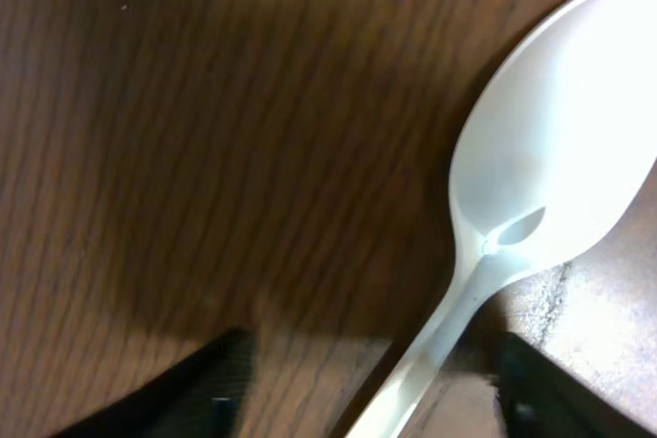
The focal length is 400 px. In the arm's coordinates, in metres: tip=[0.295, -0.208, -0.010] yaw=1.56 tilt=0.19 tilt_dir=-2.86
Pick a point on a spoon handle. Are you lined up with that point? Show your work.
Spoon handle: at (411, 375)
Where the gripper would land: (370, 357)
Offset right in the image ≈ 0.010 m
Offset up in the image ≈ -0.002 m
Image right, in the arm's axes = (cos(yaw), sin(yaw)) = (cos(1.56), sin(1.56)) = (0.011, 1.000)
Image up, in the arm's axes = (-sin(yaw), cos(yaw)) = (-1.000, 0.011)
Move = offset right * image right + offset up * image up = 0.010 * (0.011, 1.000) + (-0.002) * (-1.000, 0.011) = (0.002, 0.010) m
Goal = tip + move = (0.295, -0.208) + (0.002, 0.010) = (0.297, -0.198) m
Length of the move = sqrt(0.002^2 + 0.010^2) = 0.010 m
Lined up (within 0.02 m)? 0.010 < 0.02, so yes
